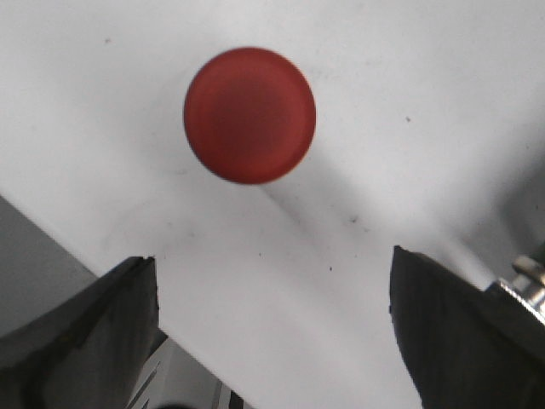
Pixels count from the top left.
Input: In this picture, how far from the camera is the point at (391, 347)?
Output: It's 22.0 cm away.
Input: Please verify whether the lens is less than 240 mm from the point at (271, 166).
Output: Yep.
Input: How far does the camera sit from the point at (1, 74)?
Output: 18.4 cm.
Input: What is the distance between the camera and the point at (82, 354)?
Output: The depth is 7.3 cm.
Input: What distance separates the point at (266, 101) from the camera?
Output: About 12.1 cm from the camera.
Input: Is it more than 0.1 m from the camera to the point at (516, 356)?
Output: Nope.
